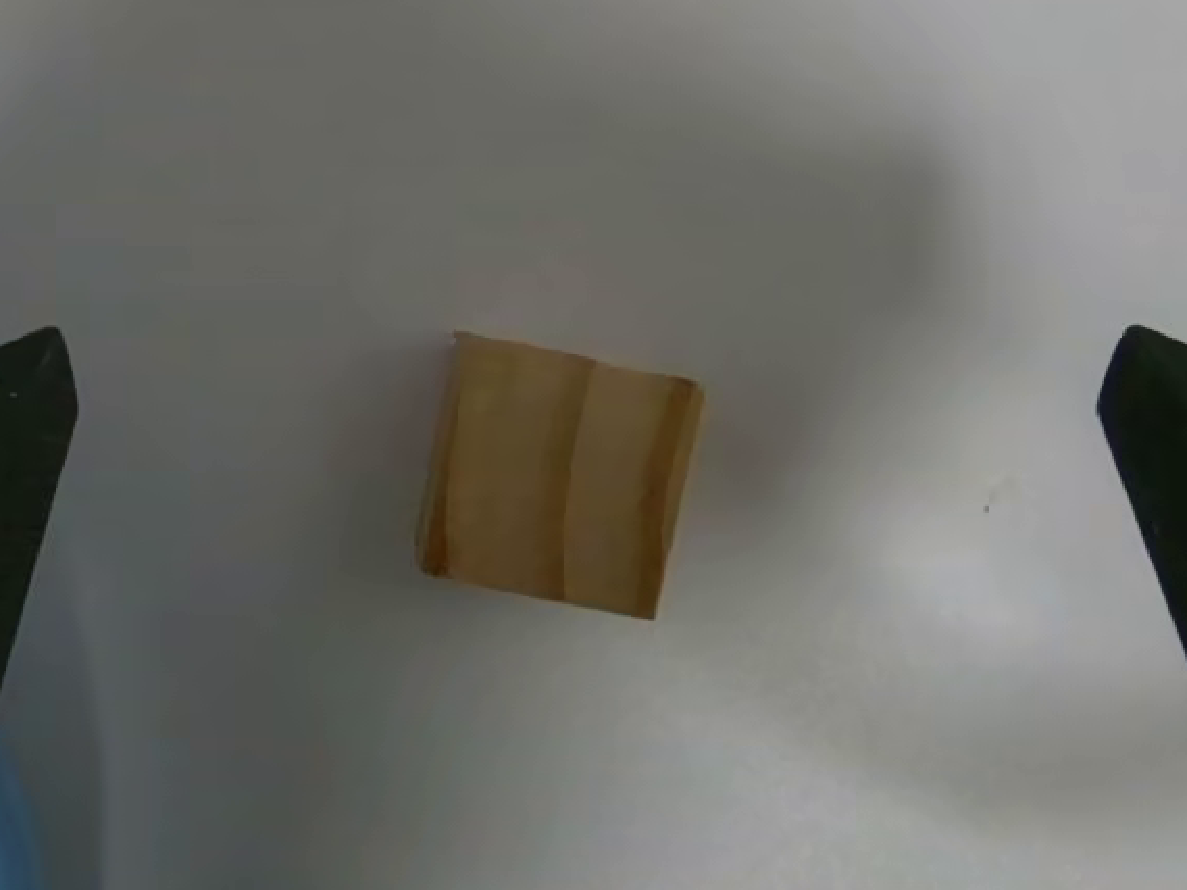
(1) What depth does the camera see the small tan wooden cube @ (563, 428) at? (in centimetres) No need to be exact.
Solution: That's 14 cm.
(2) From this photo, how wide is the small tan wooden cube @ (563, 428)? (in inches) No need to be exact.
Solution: About 1 in.
